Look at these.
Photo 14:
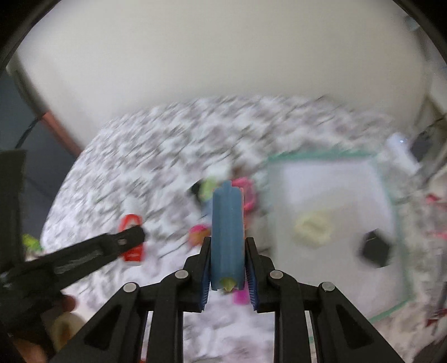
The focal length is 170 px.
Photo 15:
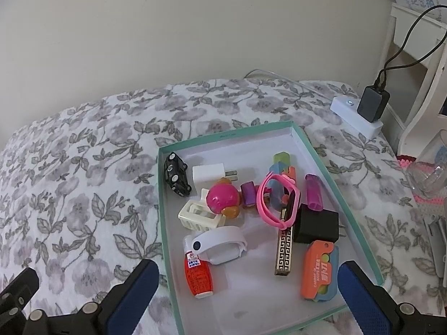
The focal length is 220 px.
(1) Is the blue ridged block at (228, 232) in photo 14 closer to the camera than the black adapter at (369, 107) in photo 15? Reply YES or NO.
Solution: YES
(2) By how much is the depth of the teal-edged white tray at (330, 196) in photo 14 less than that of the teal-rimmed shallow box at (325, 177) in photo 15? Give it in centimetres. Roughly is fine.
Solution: 5 centimeters
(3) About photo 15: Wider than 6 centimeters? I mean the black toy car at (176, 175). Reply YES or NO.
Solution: NO
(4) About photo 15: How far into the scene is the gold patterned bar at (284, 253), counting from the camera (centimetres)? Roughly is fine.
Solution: about 24 centimeters
